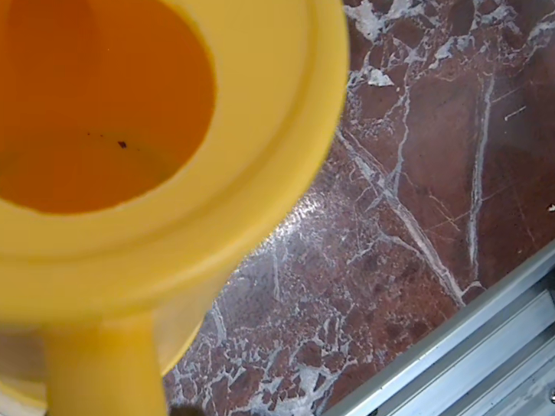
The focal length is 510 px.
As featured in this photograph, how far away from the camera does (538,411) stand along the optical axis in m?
0.420

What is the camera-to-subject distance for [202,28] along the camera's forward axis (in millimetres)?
72

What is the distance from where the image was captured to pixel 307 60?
75 millimetres

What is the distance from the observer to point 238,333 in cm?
31.2

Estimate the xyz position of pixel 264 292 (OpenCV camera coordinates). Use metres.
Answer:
(-0.011, 0.045, 0.317)

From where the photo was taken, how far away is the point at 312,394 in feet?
1.118

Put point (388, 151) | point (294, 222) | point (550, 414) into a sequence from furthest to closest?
point (550, 414) > point (388, 151) > point (294, 222)

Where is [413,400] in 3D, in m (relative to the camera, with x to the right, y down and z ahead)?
(0.076, 0.110, 0.376)

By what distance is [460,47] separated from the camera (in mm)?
358

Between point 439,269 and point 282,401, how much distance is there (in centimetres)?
12.6

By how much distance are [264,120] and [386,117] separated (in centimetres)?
28.0

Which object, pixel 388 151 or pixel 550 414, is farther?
pixel 550 414

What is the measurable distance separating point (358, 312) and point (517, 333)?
12.0 cm

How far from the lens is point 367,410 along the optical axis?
0.360 metres

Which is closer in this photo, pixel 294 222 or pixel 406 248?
pixel 294 222

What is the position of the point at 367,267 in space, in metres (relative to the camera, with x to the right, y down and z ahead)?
(0.049, 0.032, 0.347)

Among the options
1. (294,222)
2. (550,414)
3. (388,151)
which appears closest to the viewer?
(294,222)

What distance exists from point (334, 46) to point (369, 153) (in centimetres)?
26.5

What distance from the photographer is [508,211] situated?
0.392m

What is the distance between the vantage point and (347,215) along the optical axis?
1.103ft

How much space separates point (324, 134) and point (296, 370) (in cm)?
27.8

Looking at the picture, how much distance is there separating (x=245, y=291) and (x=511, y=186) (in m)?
0.191
